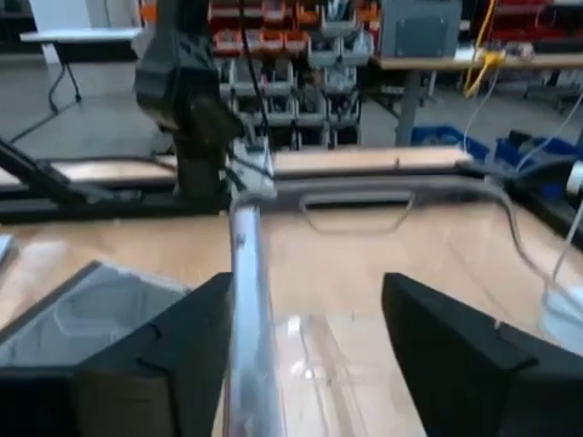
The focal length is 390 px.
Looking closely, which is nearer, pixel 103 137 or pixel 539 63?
pixel 539 63

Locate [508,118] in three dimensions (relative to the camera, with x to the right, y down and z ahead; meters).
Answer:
(1.744, -0.808, 3.254)

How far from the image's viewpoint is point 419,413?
88mm

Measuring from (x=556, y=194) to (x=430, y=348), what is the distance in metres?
0.428

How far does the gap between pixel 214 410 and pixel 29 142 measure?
3229 mm

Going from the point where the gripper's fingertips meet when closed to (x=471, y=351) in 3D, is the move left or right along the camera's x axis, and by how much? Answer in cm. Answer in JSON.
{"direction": "right", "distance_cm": 2.6}

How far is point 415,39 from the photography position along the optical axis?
182.7cm

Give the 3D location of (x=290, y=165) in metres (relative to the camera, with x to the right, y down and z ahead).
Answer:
(-0.002, -0.068, 0.508)

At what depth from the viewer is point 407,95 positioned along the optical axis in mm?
2272

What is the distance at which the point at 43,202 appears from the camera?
0.419m

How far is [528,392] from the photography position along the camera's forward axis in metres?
0.057

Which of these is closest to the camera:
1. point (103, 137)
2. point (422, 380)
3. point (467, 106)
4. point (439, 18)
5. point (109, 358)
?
point (109, 358)

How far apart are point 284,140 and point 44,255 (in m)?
1.811

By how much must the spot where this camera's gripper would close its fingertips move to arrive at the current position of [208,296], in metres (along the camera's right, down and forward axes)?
(-0.023, -0.002, -0.023)

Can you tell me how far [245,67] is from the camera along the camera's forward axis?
1.844 m

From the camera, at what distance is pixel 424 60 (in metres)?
1.853

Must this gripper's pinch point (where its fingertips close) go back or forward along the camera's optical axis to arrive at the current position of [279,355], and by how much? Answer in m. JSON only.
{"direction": "forward", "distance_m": 0.158}

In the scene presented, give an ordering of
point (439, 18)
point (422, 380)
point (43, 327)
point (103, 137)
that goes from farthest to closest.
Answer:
point (103, 137) > point (439, 18) > point (43, 327) > point (422, 380)

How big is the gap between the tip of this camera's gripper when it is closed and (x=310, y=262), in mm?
251

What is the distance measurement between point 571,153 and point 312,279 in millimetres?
2663

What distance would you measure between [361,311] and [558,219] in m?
0.237

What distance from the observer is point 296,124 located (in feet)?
6.713

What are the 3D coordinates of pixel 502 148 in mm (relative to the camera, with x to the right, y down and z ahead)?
(1334, -443, 2562)

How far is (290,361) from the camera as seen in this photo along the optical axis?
0.264 meters

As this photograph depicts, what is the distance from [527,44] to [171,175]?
7.470ft

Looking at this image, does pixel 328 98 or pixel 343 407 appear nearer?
pixel 343 407

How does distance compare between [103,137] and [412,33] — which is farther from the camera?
[103,137]
